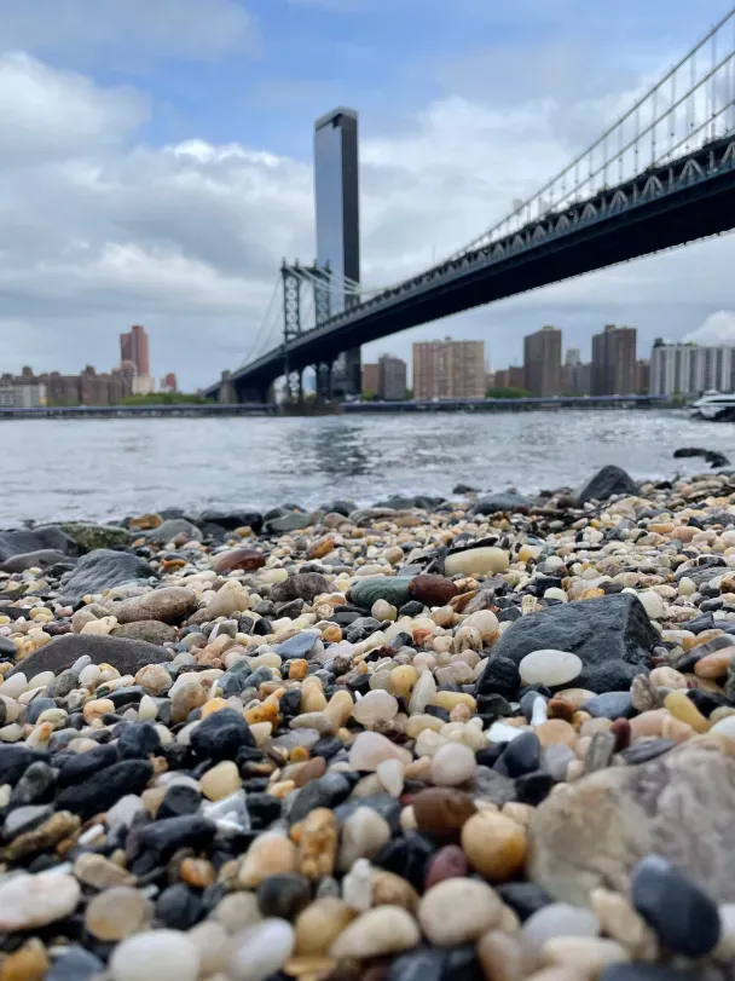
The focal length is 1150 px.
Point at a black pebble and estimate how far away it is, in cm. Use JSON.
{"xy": [105, 788], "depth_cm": 56.2}
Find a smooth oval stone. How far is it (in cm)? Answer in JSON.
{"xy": [675, 907], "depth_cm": 42.3}
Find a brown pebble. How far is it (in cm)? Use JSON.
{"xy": [495, 846], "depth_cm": 47.4}
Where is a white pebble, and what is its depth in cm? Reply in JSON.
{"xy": [559, 924], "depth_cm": 43.8}
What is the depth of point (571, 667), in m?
0.643
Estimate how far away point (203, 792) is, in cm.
56.3
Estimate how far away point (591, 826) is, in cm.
47.4
